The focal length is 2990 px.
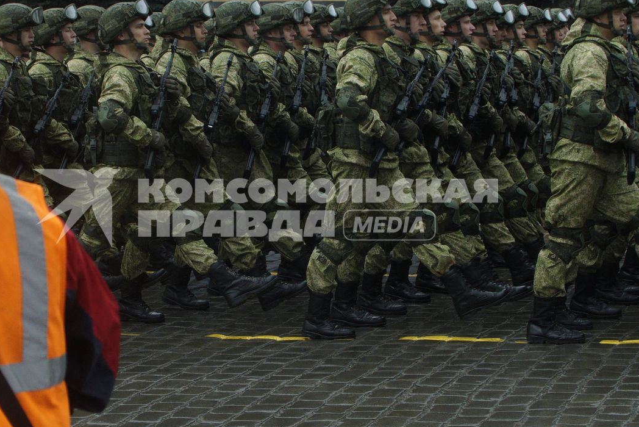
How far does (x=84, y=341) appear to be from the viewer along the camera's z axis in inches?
239

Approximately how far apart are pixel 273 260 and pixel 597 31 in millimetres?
7157

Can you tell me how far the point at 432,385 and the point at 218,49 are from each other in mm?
6407

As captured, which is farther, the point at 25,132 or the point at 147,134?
the point at 25,132

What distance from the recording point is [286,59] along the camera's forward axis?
21935 mm

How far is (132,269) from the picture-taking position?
758 inches

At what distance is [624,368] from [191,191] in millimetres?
4931

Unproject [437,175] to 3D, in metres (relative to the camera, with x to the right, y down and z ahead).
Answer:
(0.80, -0.26, 20.24)

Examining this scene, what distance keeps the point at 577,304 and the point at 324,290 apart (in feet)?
5.80

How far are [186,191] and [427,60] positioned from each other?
2031mm

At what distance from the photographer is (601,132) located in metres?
16.7

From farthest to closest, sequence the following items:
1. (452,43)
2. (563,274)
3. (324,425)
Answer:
1. (452,43)
2. (563,274)
3. (324,425)

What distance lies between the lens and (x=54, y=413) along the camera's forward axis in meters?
5.92

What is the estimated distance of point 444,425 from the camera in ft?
44.5

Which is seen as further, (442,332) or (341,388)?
(442,332)

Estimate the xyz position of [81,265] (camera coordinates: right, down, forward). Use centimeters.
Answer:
(-48, 10, 607)

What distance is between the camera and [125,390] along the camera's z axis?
15.3 metres

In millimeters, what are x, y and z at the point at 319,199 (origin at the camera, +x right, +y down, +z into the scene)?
(-2, -102, 22254)

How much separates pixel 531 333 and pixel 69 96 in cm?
564

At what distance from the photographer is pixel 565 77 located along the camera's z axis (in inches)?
682

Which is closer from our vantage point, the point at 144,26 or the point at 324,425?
the point at 324,425

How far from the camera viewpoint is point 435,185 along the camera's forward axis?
61.9 ft

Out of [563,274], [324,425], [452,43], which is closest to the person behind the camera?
[324,425]
